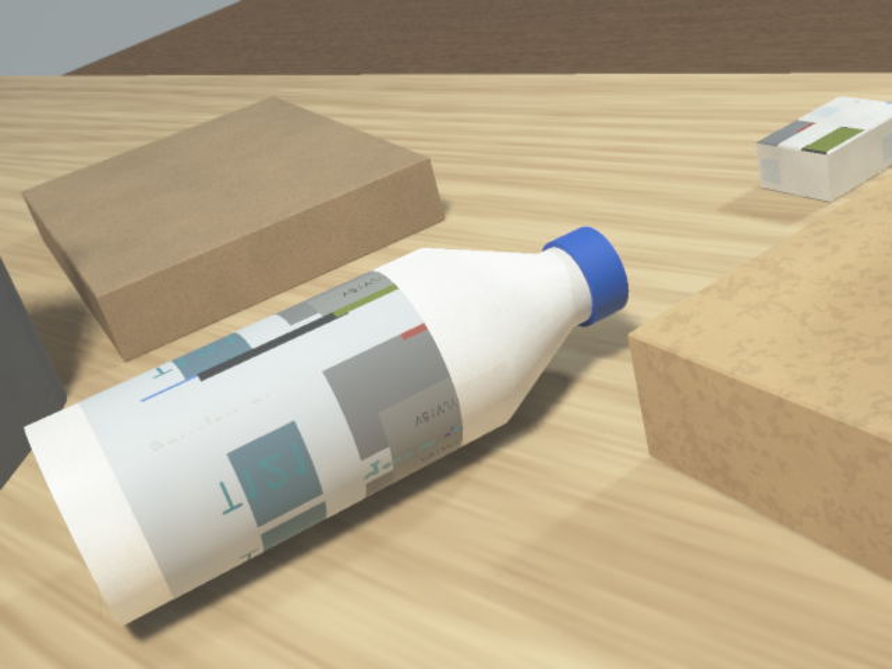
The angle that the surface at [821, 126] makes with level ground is 0 degrees.
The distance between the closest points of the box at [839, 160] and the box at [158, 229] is 141 mm.
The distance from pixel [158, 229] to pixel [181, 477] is 236 mm.
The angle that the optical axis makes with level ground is 28 degrees.
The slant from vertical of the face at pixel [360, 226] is 0 degrees.
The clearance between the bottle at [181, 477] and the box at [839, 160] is 119 mm.
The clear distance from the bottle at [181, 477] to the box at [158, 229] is 124 mm.
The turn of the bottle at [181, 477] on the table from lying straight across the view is 29 degrees.
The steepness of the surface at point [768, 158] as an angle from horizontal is 90 degrees.
